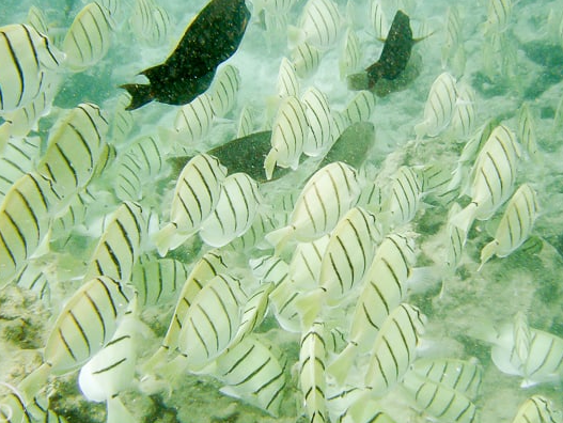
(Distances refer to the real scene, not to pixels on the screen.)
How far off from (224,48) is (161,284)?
6.71 feet

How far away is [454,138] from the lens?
5.03 m

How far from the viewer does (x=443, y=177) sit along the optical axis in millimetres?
4279

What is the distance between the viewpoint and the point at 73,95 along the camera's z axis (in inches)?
523

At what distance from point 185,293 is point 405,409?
7.79ft

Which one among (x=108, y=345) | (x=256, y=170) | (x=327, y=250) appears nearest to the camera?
(x=327, y=250)

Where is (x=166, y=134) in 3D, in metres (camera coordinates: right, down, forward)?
(-1.19, -0.81, 4.36)

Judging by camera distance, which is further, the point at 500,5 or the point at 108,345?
the point at 500,5

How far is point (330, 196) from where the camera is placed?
8.03ft

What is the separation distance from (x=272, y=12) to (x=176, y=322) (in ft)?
17.5

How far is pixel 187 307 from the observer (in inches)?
97.7

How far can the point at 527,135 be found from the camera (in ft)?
15.4

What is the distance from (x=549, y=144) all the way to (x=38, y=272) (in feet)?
27.1

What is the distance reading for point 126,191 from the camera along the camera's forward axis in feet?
16.4

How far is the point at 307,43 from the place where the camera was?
4.94m

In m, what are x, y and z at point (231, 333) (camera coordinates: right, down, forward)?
(-0.28, 0.70, 2.39)

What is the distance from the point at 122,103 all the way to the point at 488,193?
561 cm

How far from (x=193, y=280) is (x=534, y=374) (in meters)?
3.08

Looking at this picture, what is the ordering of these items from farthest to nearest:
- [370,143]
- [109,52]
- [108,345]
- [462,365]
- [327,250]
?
[109,52] > [370,143] > [462,365] > [108,345] > [327,250]

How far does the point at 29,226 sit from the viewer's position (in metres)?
2.38

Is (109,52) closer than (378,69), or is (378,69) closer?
(378,69)

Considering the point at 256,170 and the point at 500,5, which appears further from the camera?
the point at 500,5

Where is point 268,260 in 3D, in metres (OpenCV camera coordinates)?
(-0.11, 0.45, 3.83)
